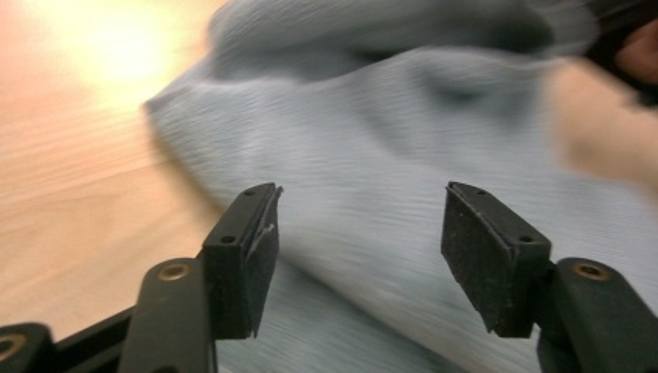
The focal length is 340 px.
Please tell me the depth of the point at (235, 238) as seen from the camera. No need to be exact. 3 inches, roughly.
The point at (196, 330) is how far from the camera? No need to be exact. Close to 2 inches.
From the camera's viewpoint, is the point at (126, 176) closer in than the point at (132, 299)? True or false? false
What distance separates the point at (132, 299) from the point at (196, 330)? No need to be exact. Just about 4 inches.
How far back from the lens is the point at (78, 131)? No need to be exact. Depth: 7 inches.
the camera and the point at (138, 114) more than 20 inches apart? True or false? false
